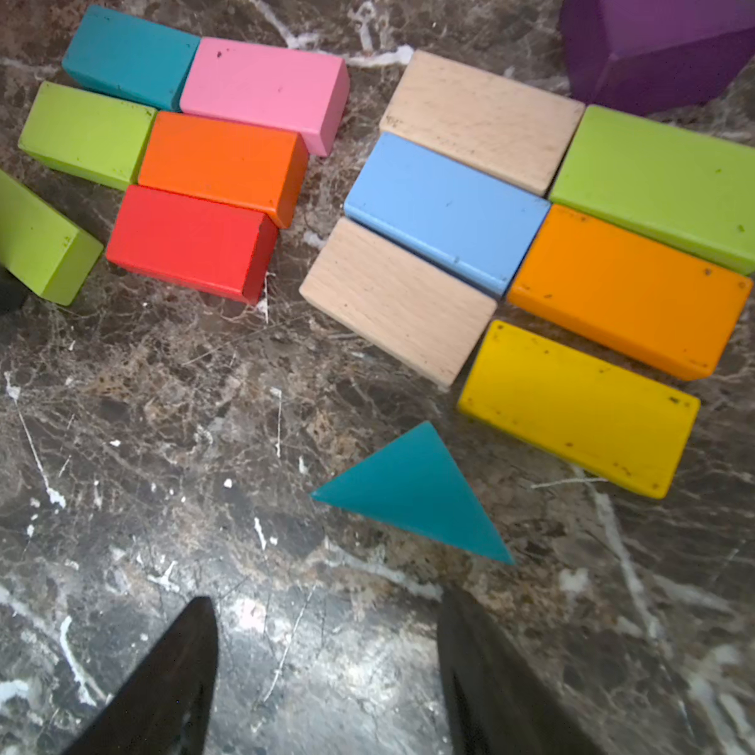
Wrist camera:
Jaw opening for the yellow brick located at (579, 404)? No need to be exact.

The yellow brick located at (579, 404) has a width of 3 cm.

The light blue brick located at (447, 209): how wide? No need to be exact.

The real width of the light blue brick located at (447, 209) is roughly 3 cm.

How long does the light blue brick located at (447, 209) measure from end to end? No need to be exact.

The longest side of the light blue brick located at (447, 209) is approximately 6 cm.

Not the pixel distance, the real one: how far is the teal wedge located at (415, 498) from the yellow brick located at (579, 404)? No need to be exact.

The straight-line distance between the teal wedge and the yellow brick located at (579, 404) is 6 cm.

